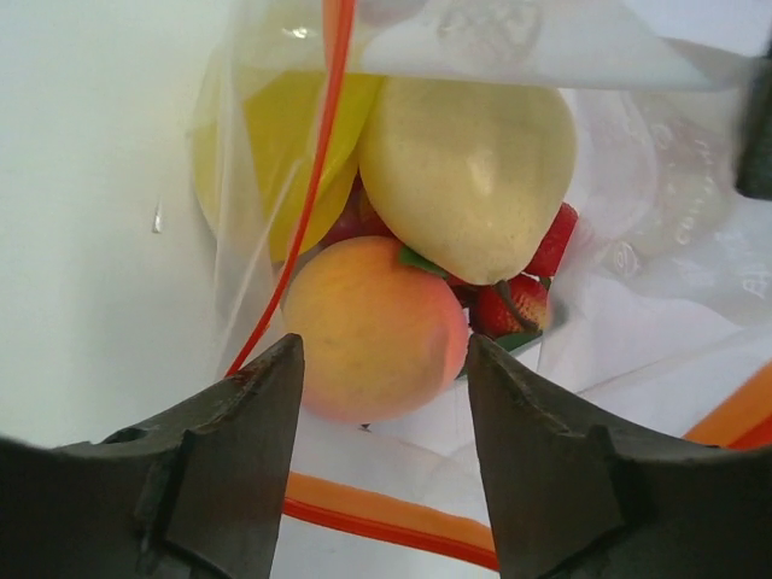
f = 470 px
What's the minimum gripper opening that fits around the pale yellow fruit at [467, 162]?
around 7.0 cm
